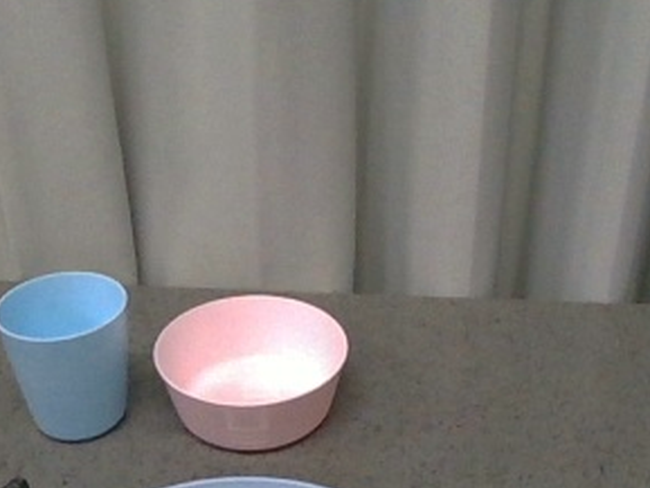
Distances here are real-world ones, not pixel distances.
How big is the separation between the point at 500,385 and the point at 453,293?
0.418ft

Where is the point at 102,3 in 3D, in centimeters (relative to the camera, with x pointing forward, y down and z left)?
(62.2, -16.4, 15.2)

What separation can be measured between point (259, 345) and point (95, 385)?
0.124m

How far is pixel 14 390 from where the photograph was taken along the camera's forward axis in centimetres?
59.0

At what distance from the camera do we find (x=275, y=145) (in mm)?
644

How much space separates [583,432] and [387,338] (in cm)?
15.9

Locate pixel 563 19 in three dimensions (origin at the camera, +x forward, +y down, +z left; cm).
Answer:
(64.4, -15.8, -16.8)

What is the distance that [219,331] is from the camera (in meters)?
0.601

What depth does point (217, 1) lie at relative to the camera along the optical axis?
0.602 metres

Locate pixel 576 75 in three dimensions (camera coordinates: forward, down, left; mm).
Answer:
(651, -120, -180)

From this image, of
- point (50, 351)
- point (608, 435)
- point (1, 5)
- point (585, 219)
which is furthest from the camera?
point (585, 219)

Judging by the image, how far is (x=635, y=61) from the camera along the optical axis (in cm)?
61.9

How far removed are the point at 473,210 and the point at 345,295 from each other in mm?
120

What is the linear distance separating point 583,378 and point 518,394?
5.1 cm

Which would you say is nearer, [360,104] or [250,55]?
[250,55]

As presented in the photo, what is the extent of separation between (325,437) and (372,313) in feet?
0.508

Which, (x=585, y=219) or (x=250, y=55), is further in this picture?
(x=585, y=219)

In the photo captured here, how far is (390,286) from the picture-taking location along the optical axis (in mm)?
726

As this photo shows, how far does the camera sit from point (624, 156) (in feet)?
2.134

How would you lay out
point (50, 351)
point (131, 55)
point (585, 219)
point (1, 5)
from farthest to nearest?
point (585, 219) > point (131, 55) > point (1, 5) > point (50, 351)

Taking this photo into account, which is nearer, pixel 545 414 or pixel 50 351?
pixel 50 351

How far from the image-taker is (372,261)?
2.368ft

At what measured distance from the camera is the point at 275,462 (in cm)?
52.7
